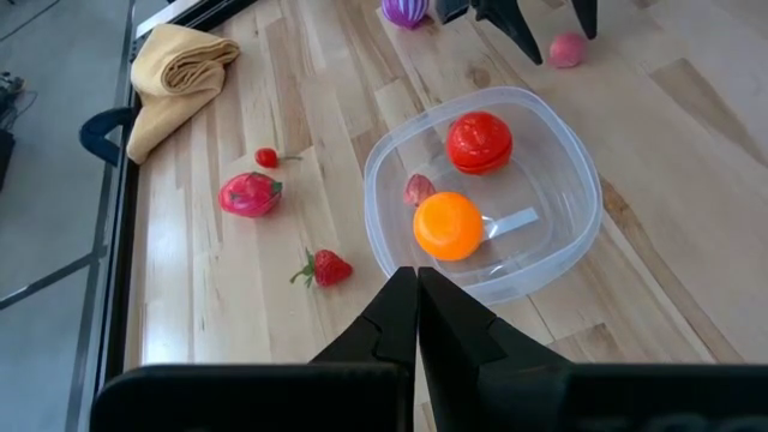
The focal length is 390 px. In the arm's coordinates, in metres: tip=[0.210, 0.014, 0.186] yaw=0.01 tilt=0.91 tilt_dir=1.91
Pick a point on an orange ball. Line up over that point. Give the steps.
Orange ball: pixel (447, 226)
Where the gripper would land: (511, 370)
Offset right in the image ≈ -0.027 m
Offset up in the image ≈ 0.097 m
Image right, in the arm's axes = (cos(yaw), sin(yaw)) = (cos(0.01), sin(0.01)) = (1.000, 0.010)
Image up, in the arm's axes = (-sin(yaw), cos(yaw)) = (-0.010, 1.000)
Move = offset right × image right + offset up × image up = -0.027 × (1.000, 0.010) + 0.097 × (-0.010, 1.000) = (-0.028, 0.097) m
Goal = tip + move = (0.210, 0.014) + (-0.028, 0.097) = (0.182, 0.111) m
Length of the move = √((-0.028)² + 0.097²) = 0.101 m
Lined up before the move (within 0.02 m)? 0.101 ≥ 0.02, so no
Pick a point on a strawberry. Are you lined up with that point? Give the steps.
Strawberry: pixel (325, 270)
Where the gripper would land: (511, 370)
Offset right in the image ≈ -0.143 m
Offset up in the image ≈ 0.087 m
Image right, in the arm's axes = (cos(yaw), sin(yaw)) = (cos(0.01), sin(0.01)) = (1.000, 0.010)
Image up, in the arm's axes = (-sin(yaw), cos(yaw)) = (-0.010, 1.000)
Move = offset right × image right + offset up × image up = -0.143 × (1.000, 0.010) + 0.087 × (-0.010, 1.000) = (-0.144, 0.086) m
Goal = tip + move = (0.210, 0.014) + (-0.144, 0.086) = (0.066, 0.100) m
Length of the move = √((-0.144)² + 0.086²) = 0.168 m
Lined up (within 0.02 m)? 0.168 ≥ 0.02, so no
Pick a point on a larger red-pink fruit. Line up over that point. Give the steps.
Larger red-pink fruit: pixel (249, 193)
Where the gripper would land: (511, 370)
Offset right in the image ≈ -0.227 m
Offset up in the image ≈ 0.175 m
Image right, in the arm's axes = (cos(yaw), sin(yaw)) = (cos(0.01), sin(0.01)) = (1.000, 0.010)
Image up, in the arm's axes = (-sin(yaw), cos(yaw)) = (-0.010, 1.000)
Move = offset right × image right + offset up × image up = -0.227 × (1.000, 0.010) + 0.175 × (-0.010, 1.000) = (-0.229, 0.173) m
Goal = tip + move = (0.210, 0.014) + (-0.229, 0.173) = (-0.019, 0.187) m
Length of the move = √((-0.229)² + 0.173²) = 0.287 m
Lined up before the move (within 0.02 m)? 0.287 ≥ 0.02, so no
